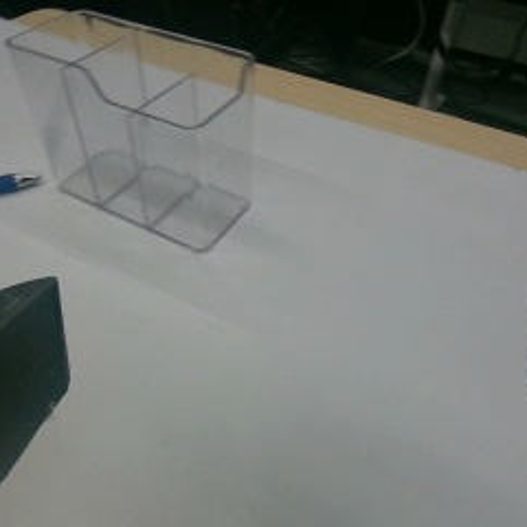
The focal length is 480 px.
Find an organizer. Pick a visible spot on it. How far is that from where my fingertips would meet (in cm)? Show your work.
Where the fingertips would meet: pixel (289, 290), depth ≈ 11.2 cm
Organizer: pixel (135, 88), depth ≈ 30.0 cm
Ahead = object depth - fingertip depth = 30.0 - 11.2 = 18.8 cm
Right of the fingertips ≈ -8.2 cm
Down from the fingertips ≈ -11.6 cm
Distance = √(ahead² + right² + down²) = √(18.8² + (-8.2)² + (-11.6)²) = 23.6 cm
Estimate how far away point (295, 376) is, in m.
0.233
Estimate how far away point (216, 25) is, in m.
1.611
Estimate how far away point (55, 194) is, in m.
0.327
